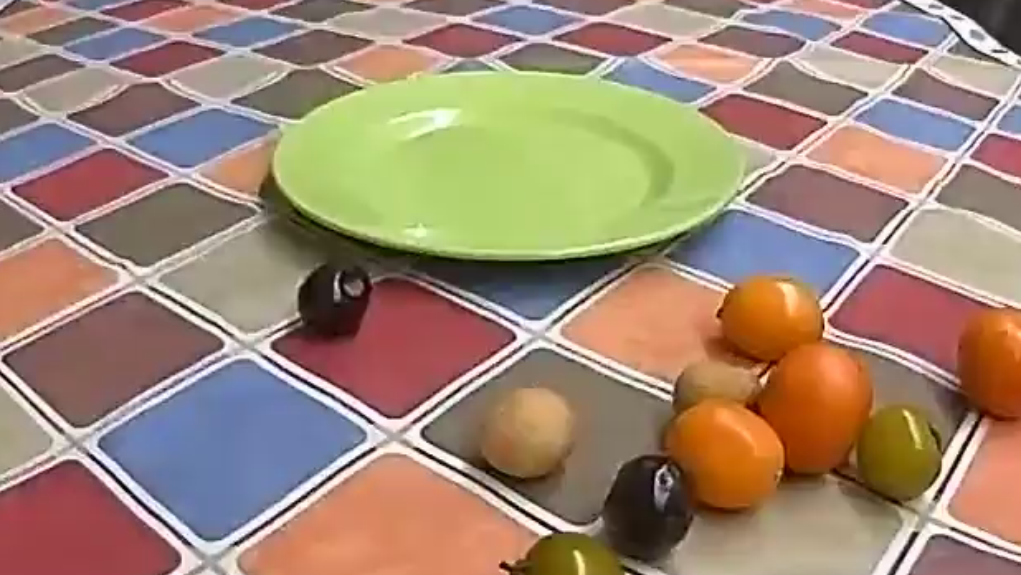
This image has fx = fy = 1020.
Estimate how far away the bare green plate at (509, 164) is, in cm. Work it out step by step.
Real size: about 22.5 cm
Opposite edges: (268, 165), (754, 165)
Size in the image = 754 - 268 = 486 px
Distance = focal length * real size / size in the image = 1020 * 22.5 / 486 = 47.2 cm
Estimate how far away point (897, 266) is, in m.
0.413
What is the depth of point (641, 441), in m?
0.318
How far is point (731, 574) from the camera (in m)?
0.269
